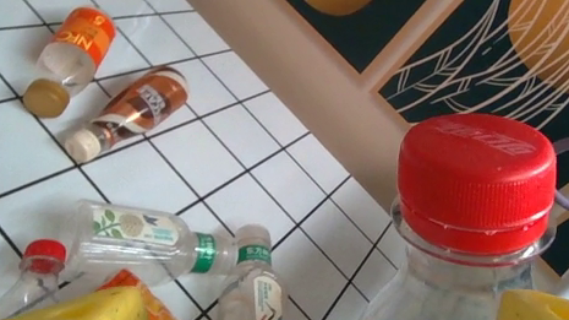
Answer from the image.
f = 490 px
### If we moved the red-capped bottle at (472,205) instead of the camera, which way sideways would it need to go to be horizontally centred in the photo?
[1] left
[2] right
1

### Left or right: which lateral move takes the gripper toward the red cap at (476,172)?
[1] left
[2] right
2

